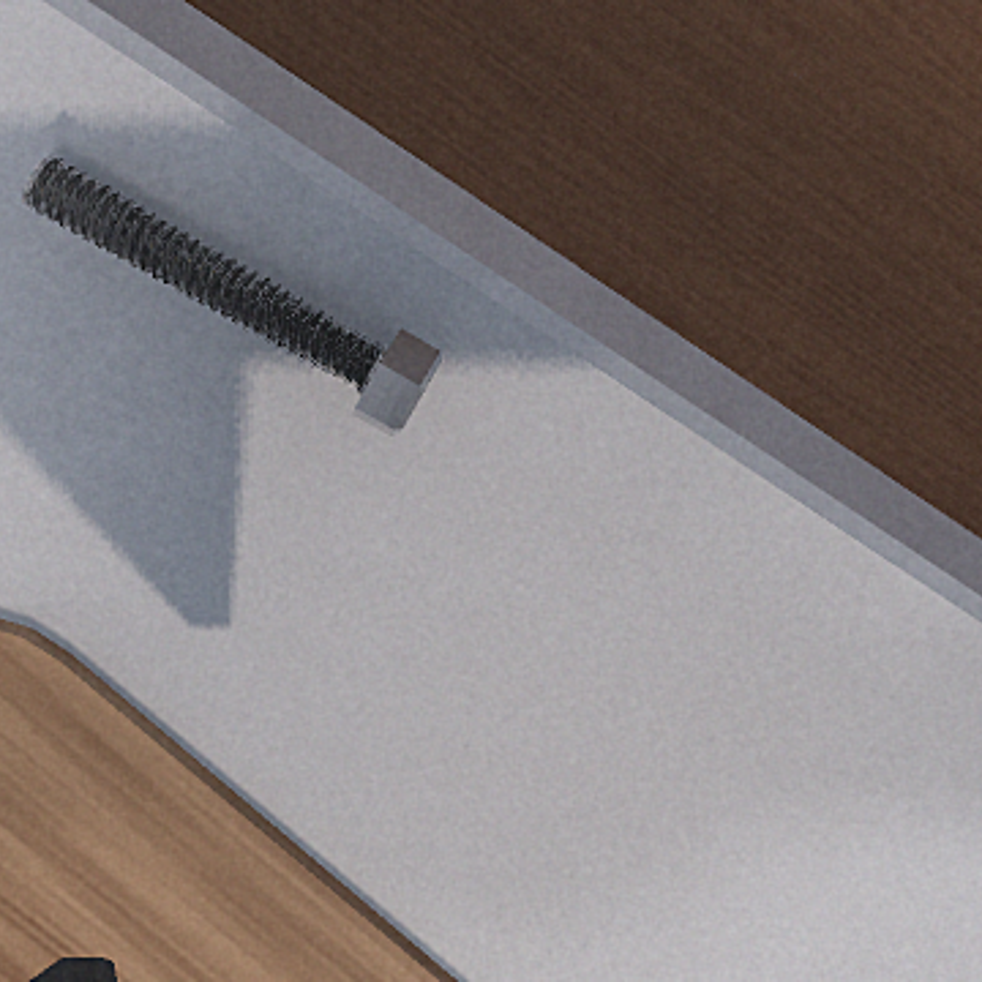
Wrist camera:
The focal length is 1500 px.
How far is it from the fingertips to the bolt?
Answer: approx. 7.4 centimeters
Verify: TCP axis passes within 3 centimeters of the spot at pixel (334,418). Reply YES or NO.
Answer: NO
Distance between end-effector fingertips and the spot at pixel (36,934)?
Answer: approx. 7.9 centimeters
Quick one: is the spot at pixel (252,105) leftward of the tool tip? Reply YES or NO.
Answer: YES
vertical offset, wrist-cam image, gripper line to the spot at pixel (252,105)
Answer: up: 7.4 centimeters
